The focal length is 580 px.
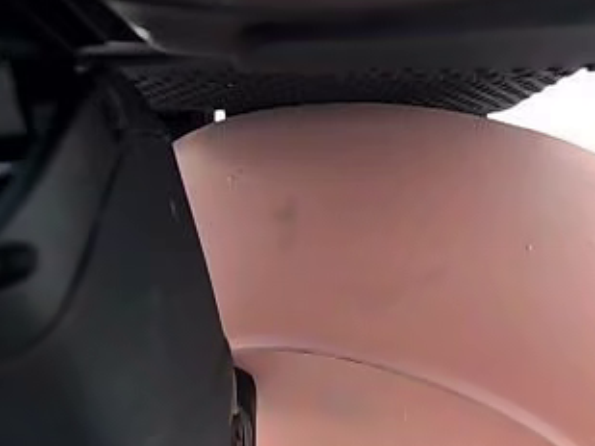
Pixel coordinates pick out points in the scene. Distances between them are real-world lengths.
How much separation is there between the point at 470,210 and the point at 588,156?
22 mm

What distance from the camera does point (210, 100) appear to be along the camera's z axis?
0.306 ft

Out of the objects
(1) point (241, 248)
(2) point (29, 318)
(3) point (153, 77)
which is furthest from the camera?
(1) point (241, 248)

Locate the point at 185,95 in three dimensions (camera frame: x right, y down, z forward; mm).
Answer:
(-17, -20, 90)

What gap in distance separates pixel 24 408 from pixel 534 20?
0.063 m

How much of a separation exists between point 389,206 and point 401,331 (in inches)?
0.87

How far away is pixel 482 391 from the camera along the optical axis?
0.335 feet

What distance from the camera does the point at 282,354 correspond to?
0.136 metres

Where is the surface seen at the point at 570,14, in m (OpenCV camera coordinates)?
(0.029, -0.022, 0.058)

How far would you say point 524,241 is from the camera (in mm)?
98

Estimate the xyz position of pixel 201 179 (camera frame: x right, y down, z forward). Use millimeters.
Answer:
(-18, -8, 108)

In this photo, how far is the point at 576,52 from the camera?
0.212 ft

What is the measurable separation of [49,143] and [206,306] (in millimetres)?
33

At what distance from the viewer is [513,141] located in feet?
0.320

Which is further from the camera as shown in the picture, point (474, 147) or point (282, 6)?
point (474, 147)

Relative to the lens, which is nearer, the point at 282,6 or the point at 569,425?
the point at 282,6

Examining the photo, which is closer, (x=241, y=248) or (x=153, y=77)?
(x=153, y=77)

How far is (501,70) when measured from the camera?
0.071 metres

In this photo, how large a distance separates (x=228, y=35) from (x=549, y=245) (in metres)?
0.068

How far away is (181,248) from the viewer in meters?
0.071

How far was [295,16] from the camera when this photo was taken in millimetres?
56

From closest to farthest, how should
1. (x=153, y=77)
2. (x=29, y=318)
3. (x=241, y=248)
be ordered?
(x=29, y=318)
(x=153, y=77)
(x=241, y=248)

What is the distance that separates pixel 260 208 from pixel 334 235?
0.047 feet
